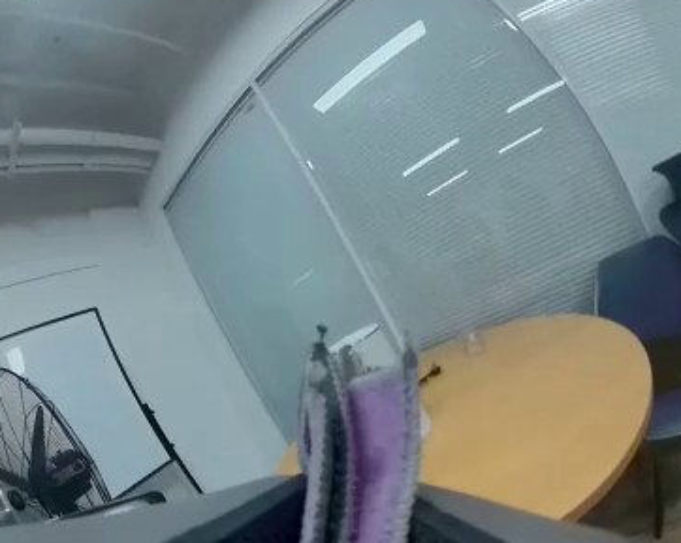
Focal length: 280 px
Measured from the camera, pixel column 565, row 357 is 20.5 inches away.
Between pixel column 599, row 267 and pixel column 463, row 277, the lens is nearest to pixel column 599, row 267.
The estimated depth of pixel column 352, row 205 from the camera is 51.5 inches.
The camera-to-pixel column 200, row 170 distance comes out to 67.9 inches.
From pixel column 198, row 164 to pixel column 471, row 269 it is 67.2 inches.
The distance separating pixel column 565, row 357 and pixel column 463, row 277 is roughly 24.2 inches.
